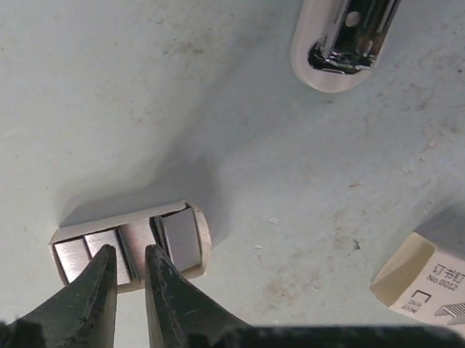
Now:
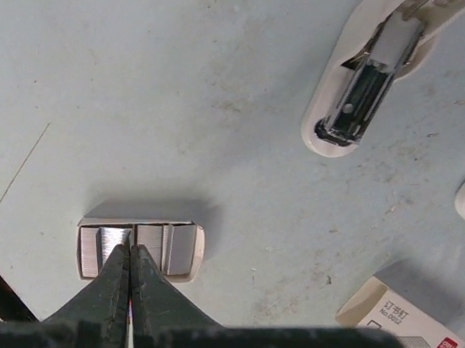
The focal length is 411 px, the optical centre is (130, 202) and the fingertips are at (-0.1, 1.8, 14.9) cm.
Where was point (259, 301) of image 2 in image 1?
[271, 282]
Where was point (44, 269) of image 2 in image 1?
[10, 284]
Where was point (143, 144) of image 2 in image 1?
[88, 119]
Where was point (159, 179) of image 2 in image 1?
[119, 159]
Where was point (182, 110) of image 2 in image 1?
[126, 66]
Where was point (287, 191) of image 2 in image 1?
[285, 145]
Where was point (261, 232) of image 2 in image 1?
[260, 202]
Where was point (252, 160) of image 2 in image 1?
[232, 113]
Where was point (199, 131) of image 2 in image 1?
[154, 89]
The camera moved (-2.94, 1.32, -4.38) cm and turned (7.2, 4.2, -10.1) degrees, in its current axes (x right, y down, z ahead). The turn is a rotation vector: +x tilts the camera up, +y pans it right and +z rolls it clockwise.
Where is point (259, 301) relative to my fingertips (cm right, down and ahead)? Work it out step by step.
Match in image 1: (271, 282)
Lens distortion: small
Without the rotation = (271, 282) rotated by (-7.2, -4.2, 10.1) degrees = (222, 356)
Shift in y = 356 − 301 = 55 px
Pixels from centre = 356 − 202 = 154 px
Depth = (focal length × move down − pixels from centre × move ahead) ÷ shift = (411 × 1.32 − 154 × (-4.38)) ÷ 55 = (542.52 − (-674.52)) ÷ 55 = 1217.04 ÷ 55 = 22.1 cm
Right of the camera = (x − centre x) × depth ÷ focal length = (259 − 130) × 22.1 ÷ 411 = 6.9 cm
Down from the camera = (y − centre y) × depth ÷ focal length = (301 − 202) × 22.1 ÷ 411 = 5.3 cm
From the fingertips = (right, down, depth) − fingertips = (6.9, 5.3, 22.1) − (-0.1, 1.8, 14.9) = (7.0, 3.5, 7.2) cm
Is that point where the fingertips would close? no
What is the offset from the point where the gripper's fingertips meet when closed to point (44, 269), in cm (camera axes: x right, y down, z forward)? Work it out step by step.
Match in image 1: (10, 284)
Lens distortion: small
Without the rotation = (10, 284) rotated by (-7.2, -4.2, 10.1) degrees = (-46, 315)
Shift in x = -46 − 44 = -90 px
Pixels from centre = -46 − 130 = -176 px
Depth = (focal length × move right − pixels from centre × move ahead) ÷ shift = (411 × (-2.94) − (-176) × (-4.38)) ÷ (-90) = (-1208.34 − 770.88) ÷ (-90) = -1979.22 ÷ (-90) = 22.0 cm
Right of the camera = (x − centre x) × depth ÷ focal length = (44 − 130) × 22.0 ÷ 411 = -4.6 cm
Down from the camera = (y − centre y) × depth ÷ focal length = (269 − 202) × 22.0 ÷ 411 = 3.6 cm
From the fingertips = (right, down, depth) − fingertips = (-4.6, 3.6, 22.0) − (-0.1, 1.8, 14.9) = (-4.5, 1.8, 7.1) cm
Is that point where the fingertips would close? no
